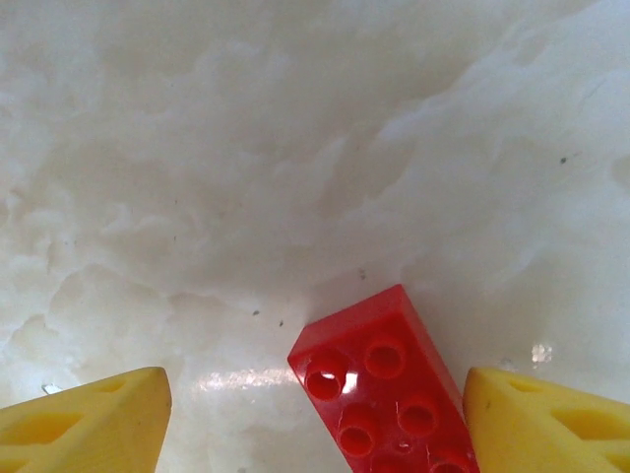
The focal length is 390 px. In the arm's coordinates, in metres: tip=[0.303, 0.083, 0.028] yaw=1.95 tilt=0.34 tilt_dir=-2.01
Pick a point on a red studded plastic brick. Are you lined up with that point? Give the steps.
Red studded plastic brick: pixel (368, 367)
Spot straight below the gripper: (317, 387)
Error right in the image ≈ 0.013 m
Error up in the image ≈ 0.008 m
Image right, in the arm's axes = (cos(yaw), sin(yaw)) = (cos(1.95), sin(1.95)) = (-0.370, 0.929)
Image up, in the arm's axes = (-sin(yaw), cos(yaw)) = (-0.929, -0.370)
Move = error right × image right + error up × image up = 0.013 × (-0.370, 0.929) + 0.008 × (-0.929, -0.370) = (-0.012, 0.009) m
New position = tip + move = (0.303, 0.083) + (-0.012, 0.009) = (0.291, 0.092) m
Length of the move = √((-0.012)² + 0.009²) = 0.015 m
Lined up (within 0.02 m)? 0.015 < 0.02, so yes
